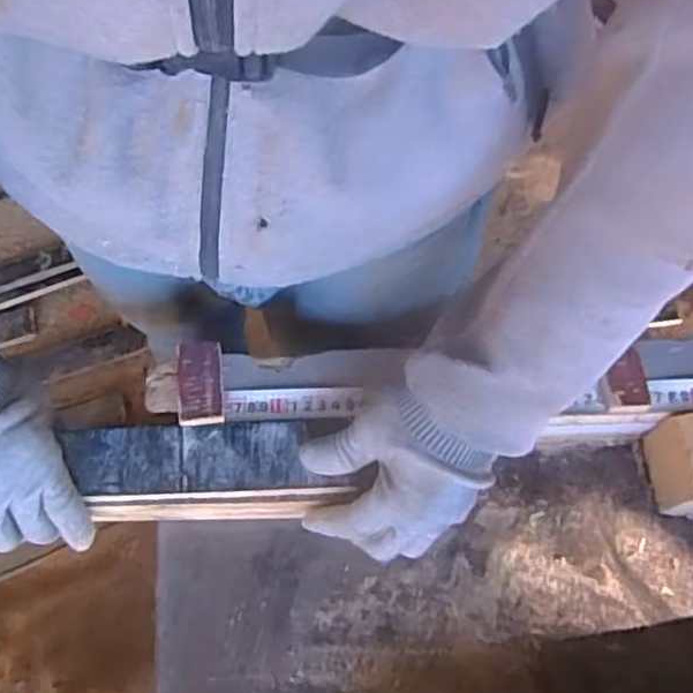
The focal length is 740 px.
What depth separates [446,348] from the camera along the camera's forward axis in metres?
0.438

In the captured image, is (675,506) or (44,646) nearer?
(675,506)

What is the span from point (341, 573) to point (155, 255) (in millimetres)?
266

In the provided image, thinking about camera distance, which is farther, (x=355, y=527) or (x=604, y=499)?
(x=604, y=499)

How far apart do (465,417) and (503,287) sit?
0.250 feet

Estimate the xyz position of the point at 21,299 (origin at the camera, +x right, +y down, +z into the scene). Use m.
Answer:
(-0.636, -0.093, 1.377)

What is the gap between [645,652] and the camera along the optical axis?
1.780 feet

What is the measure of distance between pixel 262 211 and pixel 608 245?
0.174 metres

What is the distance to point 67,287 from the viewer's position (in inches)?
57.16

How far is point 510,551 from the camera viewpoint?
0.563 metres

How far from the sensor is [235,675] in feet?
1.634

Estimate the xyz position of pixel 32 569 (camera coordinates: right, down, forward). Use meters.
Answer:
(-0.517, 0.368, 1.146)

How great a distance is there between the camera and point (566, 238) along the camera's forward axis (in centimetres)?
38.9

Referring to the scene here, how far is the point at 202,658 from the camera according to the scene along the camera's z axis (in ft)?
1.639

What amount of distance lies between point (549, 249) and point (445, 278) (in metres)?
0.194

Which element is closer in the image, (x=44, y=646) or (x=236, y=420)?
(x=236, y=420)

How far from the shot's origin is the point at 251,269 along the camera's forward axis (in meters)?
0.459

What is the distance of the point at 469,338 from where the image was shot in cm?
43.0

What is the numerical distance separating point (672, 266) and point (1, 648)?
1083 mm

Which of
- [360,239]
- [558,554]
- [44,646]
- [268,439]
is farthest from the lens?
[44,646]

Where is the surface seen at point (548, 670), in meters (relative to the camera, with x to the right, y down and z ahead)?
(0.138, 0.226, 0.529)

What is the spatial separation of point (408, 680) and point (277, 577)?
114mm

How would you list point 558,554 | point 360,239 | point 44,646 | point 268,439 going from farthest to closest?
point 44,646 → point 558,554 → point 268,439 → point 360,239
